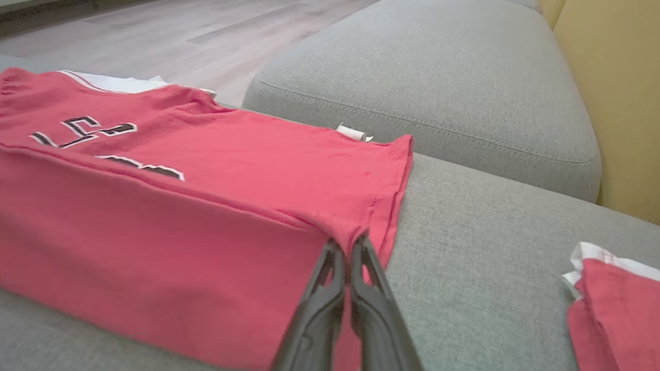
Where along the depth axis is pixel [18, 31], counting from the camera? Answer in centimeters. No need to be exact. 170 cm from the camera.
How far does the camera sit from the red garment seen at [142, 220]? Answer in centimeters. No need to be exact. That's 16 cm.
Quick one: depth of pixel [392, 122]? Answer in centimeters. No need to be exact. Around 45 cm.
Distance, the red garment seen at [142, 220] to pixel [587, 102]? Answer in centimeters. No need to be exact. Approximately 72 cm.
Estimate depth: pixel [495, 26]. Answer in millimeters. 767 mm.
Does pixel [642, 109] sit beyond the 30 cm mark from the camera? Yes.
